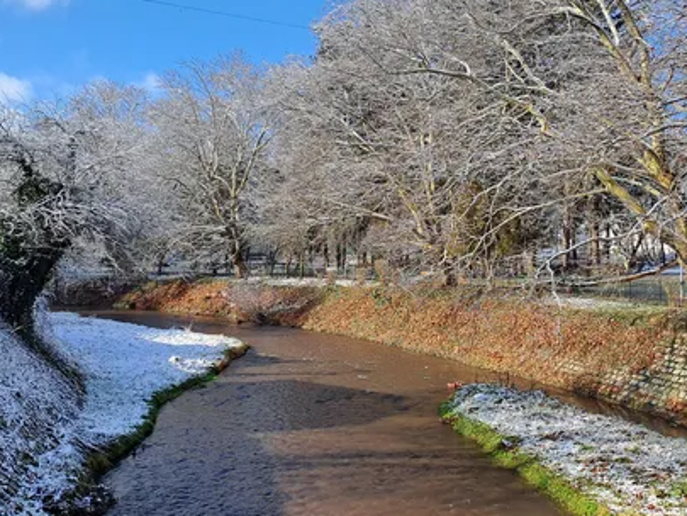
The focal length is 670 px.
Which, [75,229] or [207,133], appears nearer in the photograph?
[75,229]

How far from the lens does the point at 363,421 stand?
1445cm

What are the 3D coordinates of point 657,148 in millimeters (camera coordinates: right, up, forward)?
(6106, 2133, 13035)

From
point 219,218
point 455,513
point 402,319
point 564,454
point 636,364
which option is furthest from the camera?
point 219,218

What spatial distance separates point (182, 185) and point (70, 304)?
9981 mm

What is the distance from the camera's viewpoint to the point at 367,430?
13.8 m

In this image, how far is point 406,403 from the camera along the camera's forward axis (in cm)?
1627

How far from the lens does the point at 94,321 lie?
97.6 ft

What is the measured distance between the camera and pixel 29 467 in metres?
9.88

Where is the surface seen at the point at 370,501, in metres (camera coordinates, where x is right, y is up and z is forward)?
(0.40, -3.59, 9.98)

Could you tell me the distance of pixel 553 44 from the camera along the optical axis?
18993mm

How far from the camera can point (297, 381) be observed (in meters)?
18.9

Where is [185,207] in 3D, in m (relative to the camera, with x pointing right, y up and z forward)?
(-10.02, 3.18, 42.22)

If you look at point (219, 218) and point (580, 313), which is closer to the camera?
point (580, 313)

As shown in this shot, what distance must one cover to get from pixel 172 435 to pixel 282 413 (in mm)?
2687

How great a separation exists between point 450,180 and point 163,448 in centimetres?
880

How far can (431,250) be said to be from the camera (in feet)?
66.8

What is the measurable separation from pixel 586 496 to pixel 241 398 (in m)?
9.28

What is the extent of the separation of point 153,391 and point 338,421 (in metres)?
5.20

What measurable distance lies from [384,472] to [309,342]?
1581 cm

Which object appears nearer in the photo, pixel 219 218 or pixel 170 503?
pixel 170 503

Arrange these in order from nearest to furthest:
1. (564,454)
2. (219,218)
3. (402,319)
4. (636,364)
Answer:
(564,454) → (636,364) → (402,319) → (219,218)

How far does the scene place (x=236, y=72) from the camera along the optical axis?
42028 millimetres
